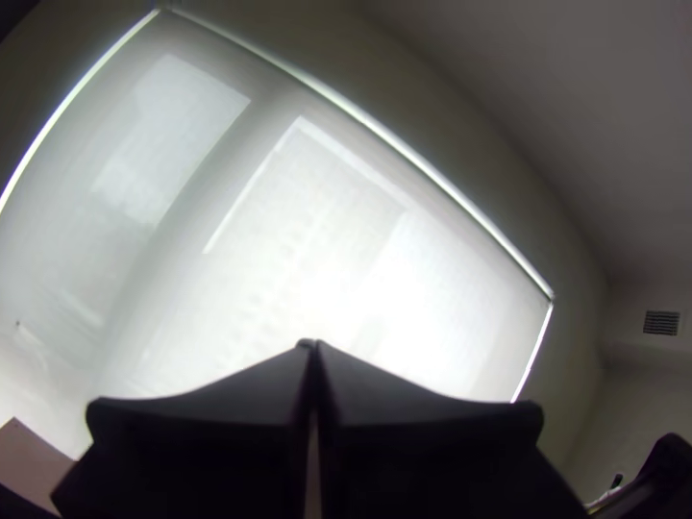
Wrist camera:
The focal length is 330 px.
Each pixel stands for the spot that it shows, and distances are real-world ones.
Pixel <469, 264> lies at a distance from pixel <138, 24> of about 54.0 inches.
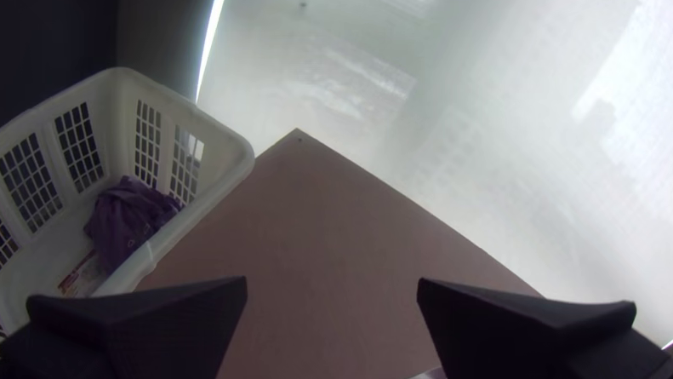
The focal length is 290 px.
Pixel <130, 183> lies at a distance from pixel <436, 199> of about 26.3 inches.
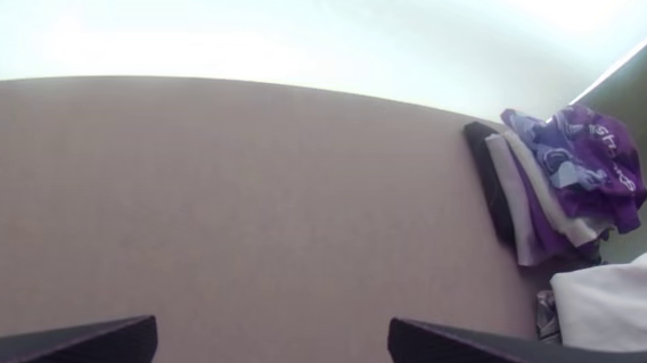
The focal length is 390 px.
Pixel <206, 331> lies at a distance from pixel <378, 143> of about 11.0 inches.
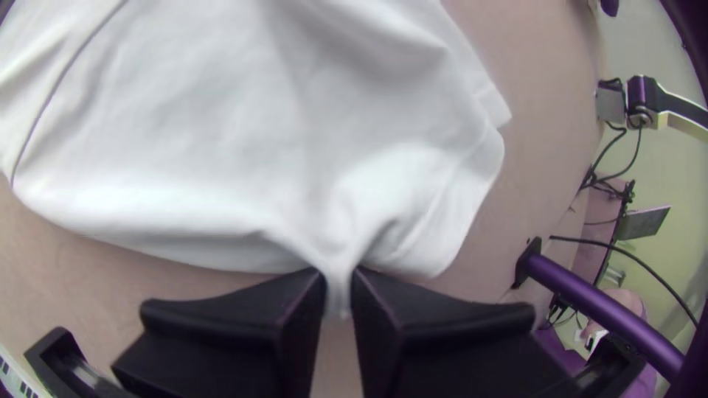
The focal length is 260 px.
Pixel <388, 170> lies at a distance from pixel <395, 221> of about 0.9 inches.
